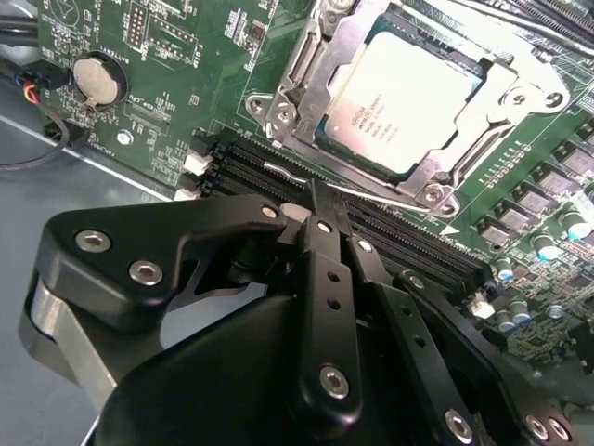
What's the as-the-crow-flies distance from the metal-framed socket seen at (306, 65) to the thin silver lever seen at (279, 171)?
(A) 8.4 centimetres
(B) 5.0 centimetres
B
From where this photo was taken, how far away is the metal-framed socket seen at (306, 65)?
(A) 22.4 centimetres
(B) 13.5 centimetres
B
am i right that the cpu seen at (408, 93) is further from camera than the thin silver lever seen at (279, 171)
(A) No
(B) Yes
A
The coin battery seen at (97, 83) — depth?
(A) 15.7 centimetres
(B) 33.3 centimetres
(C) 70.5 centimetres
A
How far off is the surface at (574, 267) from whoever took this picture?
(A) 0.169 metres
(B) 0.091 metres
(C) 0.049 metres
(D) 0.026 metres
A
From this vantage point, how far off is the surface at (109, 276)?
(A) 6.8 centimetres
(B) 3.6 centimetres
A
